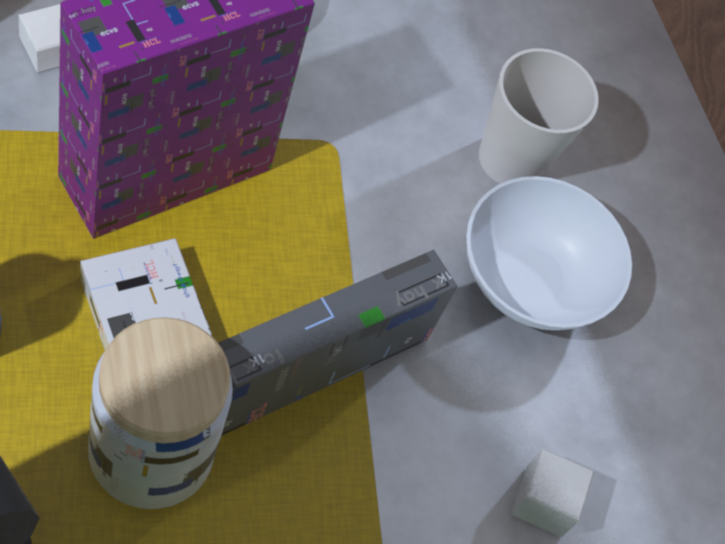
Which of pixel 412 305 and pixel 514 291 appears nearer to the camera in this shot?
pixel 412 305

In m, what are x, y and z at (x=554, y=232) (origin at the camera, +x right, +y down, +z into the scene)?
(0.159, -0.032, 1.091)

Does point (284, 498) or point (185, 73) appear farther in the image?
point (284, 498)

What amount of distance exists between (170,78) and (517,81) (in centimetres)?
33.1

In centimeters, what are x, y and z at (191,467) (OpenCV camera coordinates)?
(-11.2, 12.8, 86.4)

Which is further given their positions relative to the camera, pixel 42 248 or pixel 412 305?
pixel 42 248

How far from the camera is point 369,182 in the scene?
3.579ft

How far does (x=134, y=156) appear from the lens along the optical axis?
93.9cm

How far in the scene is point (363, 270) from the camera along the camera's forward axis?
105.0cm

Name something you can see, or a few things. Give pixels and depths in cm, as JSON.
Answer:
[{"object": "block", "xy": [553, 493], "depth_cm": 94.5}, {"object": "jar", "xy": [158, 411], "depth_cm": 81.2}]

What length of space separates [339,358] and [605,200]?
316 millimetres

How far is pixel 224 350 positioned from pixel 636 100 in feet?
1.646

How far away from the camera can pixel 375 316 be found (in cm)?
92.5

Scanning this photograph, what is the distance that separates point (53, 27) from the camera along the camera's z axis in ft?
3.487

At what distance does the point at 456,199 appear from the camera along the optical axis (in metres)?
1.101

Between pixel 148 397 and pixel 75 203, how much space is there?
0.256 m

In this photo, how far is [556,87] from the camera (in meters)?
1.090

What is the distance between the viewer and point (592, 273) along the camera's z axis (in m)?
1.075
